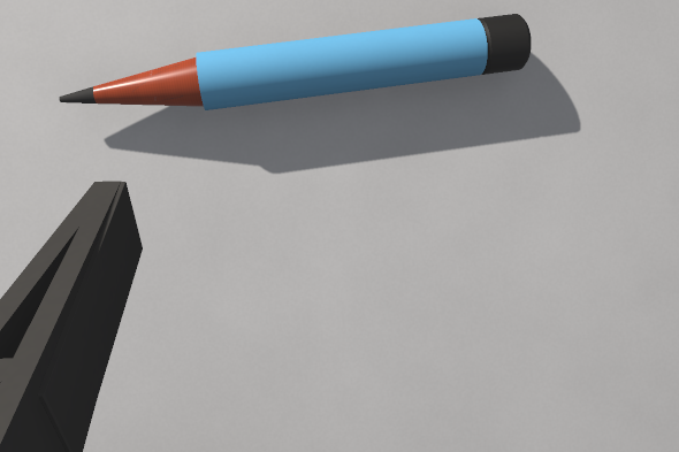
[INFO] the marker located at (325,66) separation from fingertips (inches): 2.7
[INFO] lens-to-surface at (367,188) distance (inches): 5.9
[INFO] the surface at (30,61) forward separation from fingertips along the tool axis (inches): 2.9
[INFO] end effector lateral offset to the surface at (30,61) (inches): 3.4 to the left
